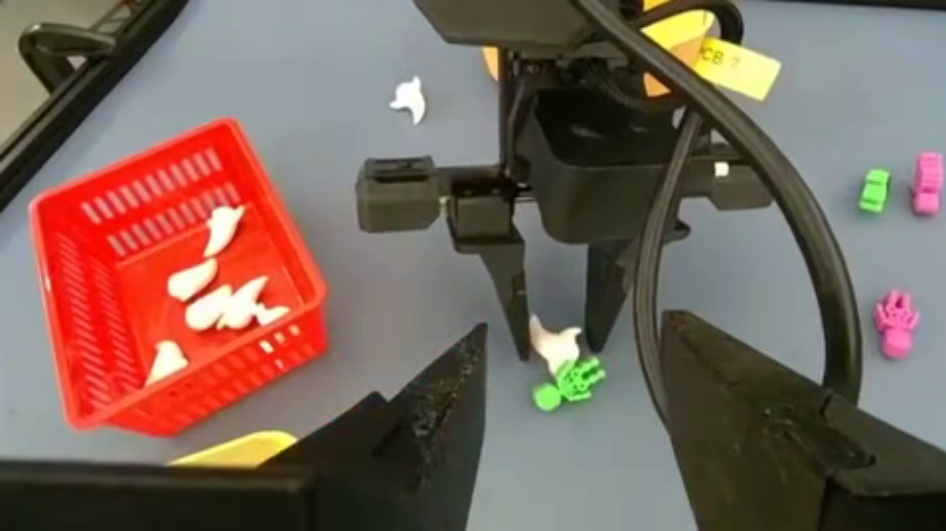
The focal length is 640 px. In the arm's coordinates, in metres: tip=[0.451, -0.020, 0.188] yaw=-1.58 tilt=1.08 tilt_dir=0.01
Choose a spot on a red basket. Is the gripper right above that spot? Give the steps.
Red basket: at (119, 222)
Where the gripper would land: below the picture
Gap right in the picture ≈ -0.233 m
Gap up in the picture ≈ 0.184 m
Picture right, in the arm's axes = (cos(yaw), sin(yaw)) = (cos(-1.58), sin(-1.58)) = (-0.009, -1.000)
Picture up, in the arm's axes = (-sin(yaw), cos(yaw)) = (1.000, -0.009)
Move = gap right × picture right + gap up × picture up = -0.233 × (-0.009, -1.000) + 0.184 × (1.000, -0.009) = (0.186, 0.231) m
Goal = tip + move = (0.451, -0.020) + (0.186, 0.231) = (0.637, 0.211) m
Distance to move = √(0.186² + 0.231²) = 0.297 m
Lined up (within 0.02 m)? 0.297 ≥ 0.02, so no
